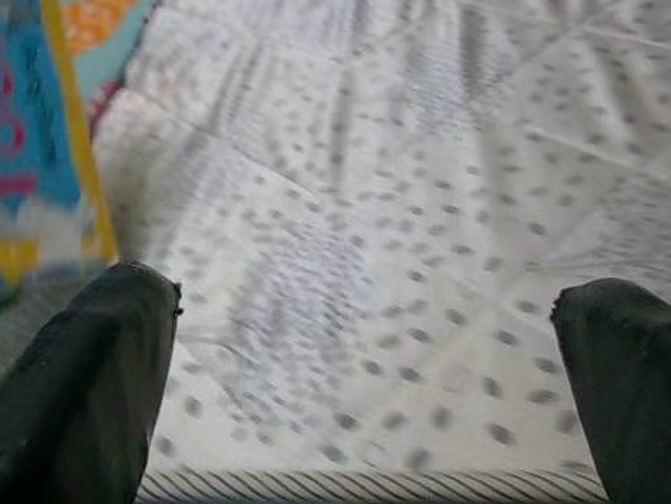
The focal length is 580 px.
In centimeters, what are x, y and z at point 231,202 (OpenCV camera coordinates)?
(-5.5, -2.5, 30.5)

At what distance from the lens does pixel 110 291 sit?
83 millimetres

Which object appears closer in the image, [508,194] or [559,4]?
[508,194]

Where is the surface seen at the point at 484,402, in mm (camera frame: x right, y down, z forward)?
(52, 53, 201)

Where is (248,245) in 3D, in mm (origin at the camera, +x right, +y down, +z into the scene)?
(-43, -3, 279)

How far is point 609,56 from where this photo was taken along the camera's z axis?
1.082 feet

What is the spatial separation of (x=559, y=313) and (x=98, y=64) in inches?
17.76

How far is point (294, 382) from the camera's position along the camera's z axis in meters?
0.220

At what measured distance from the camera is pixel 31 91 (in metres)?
0.271

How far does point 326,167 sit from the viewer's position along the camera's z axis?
0.309 m

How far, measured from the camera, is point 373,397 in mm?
210

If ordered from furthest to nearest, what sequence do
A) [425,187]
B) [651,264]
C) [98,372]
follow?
[425,187] > [651,264] > [98,372]

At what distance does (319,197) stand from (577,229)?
12.2 cm

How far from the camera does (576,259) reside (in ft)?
0.771

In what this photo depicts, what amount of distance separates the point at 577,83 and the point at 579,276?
138 mm

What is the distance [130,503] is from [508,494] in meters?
0.136

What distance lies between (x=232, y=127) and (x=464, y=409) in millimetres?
231

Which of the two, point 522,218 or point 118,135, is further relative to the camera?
point 118,135

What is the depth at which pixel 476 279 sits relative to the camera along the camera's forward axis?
23.8 centimetres

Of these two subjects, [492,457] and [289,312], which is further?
[289,312]

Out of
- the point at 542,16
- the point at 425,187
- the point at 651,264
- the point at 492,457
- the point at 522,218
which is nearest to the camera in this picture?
the point at 492,457

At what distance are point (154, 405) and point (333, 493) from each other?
0.382 ft

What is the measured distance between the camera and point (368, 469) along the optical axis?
19.3 cm
